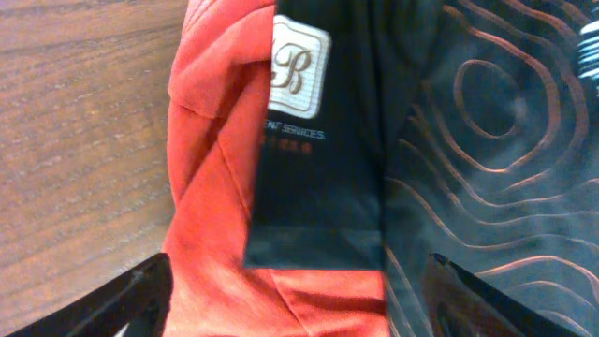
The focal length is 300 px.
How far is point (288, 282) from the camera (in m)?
0.12
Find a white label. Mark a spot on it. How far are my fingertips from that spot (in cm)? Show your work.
Where the fingertips would meet: at (296, 278), depth: about 9.5 cm
White label: at (300, 41), depth: about 12.3 cm
Forward = object depth - fingertip depth = 12.3 - 9.5 = 2.8 cm
Right of the fingertips: about 0.2 cm
Down from the fingertips: about -8.6 cm
Total distance = sqrt(forward^2 + right^2 + down^2) = sqrt(2.8^2 + 0.2^2 + (-8.6)^2) = 9.0 cm
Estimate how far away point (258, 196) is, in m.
0.12
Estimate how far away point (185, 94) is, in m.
0.12
